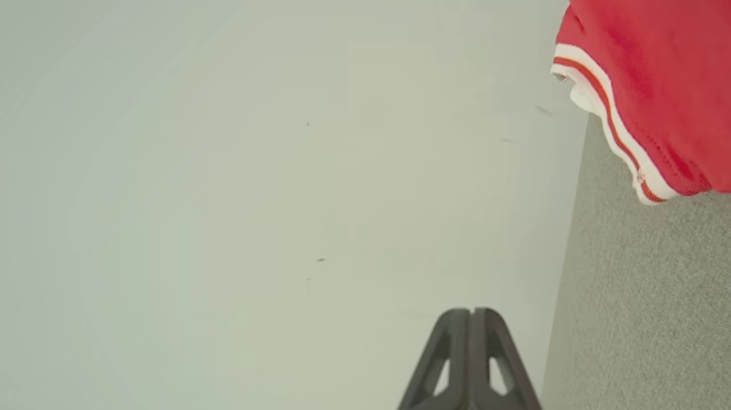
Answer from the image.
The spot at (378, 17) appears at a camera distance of 51.5 cm.
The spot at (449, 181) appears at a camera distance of 55.5 cm.
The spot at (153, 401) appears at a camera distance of 65.7 cm.
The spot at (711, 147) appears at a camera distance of 14.4 cm.
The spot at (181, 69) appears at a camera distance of 53.6 cm.
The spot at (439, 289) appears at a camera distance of 59.5 cm.
